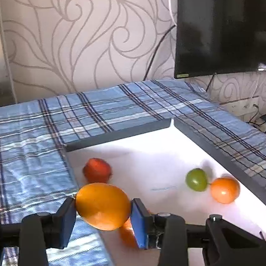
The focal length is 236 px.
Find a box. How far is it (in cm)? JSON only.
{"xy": [151, 161], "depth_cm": 32.0}
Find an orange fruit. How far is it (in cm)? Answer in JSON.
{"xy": [103, 205], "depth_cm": 13.6}
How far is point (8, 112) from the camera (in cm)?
43.6
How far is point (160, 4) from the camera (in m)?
0.59
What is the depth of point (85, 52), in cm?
60.0
